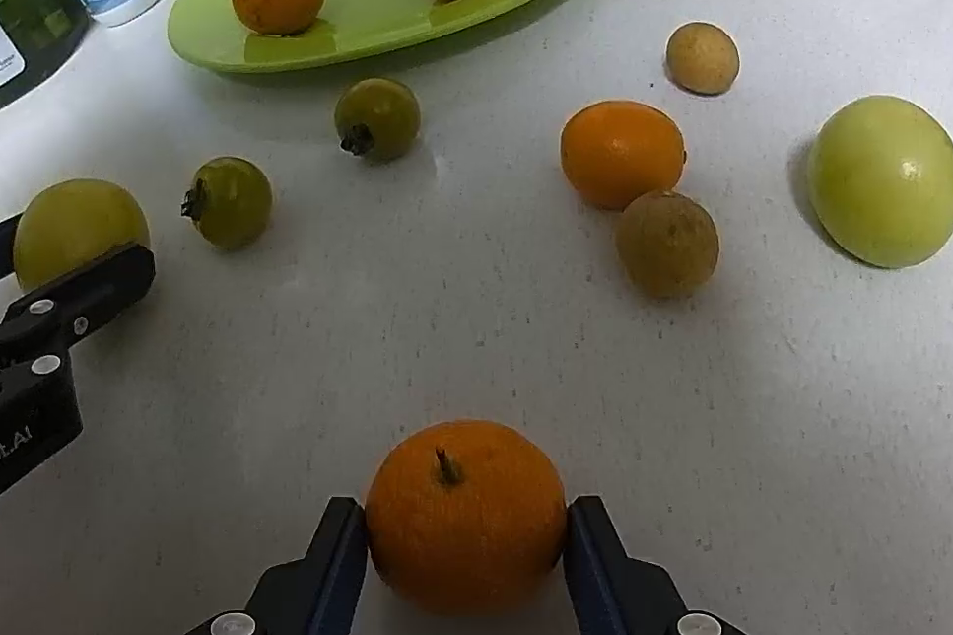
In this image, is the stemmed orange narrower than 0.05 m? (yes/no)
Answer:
yes
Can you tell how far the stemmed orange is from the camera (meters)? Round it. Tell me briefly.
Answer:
0.10 m from the camera.
